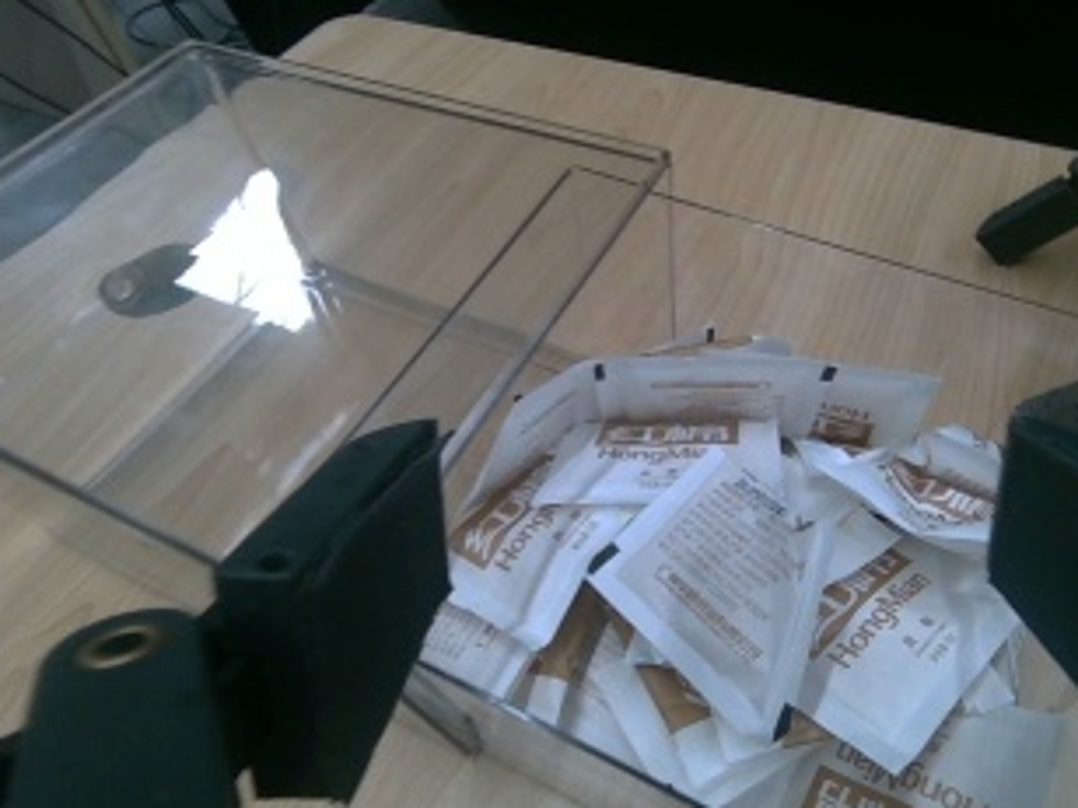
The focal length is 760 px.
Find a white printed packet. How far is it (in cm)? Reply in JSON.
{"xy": [918, 620], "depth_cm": 18.1}
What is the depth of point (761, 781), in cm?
17.3
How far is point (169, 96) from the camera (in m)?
0.261
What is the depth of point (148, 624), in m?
0.060
